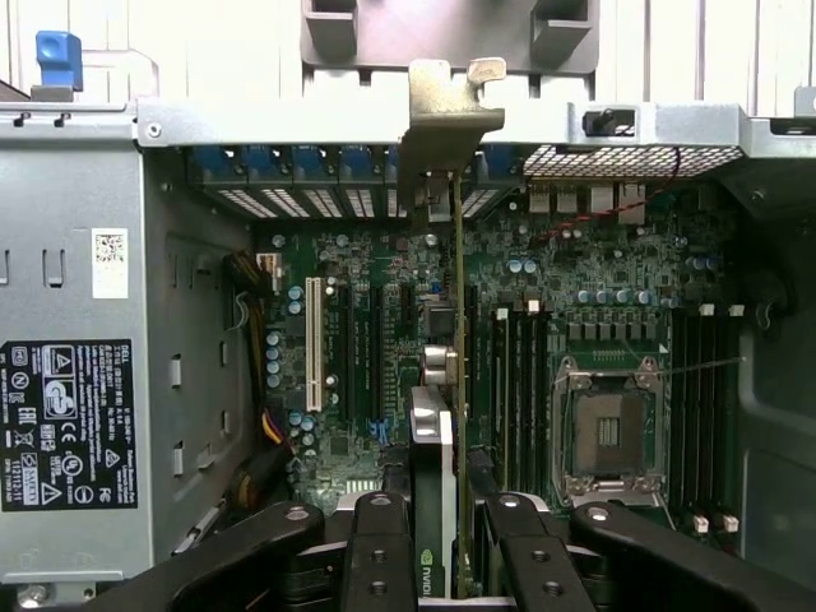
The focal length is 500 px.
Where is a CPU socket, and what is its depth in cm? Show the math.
Location: (607, 439)
Opposite edges: (551, 430), (663, 430)
Span in the image = 663 − 551 = 112 px
Actual span ≈ 7.7 cm
Depth = focal length × actual span / span in the image = 500 × 7.7 / 112 = 34.4 cm
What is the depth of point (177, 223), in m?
0.21
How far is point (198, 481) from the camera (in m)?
0.23
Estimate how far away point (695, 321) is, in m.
0.34
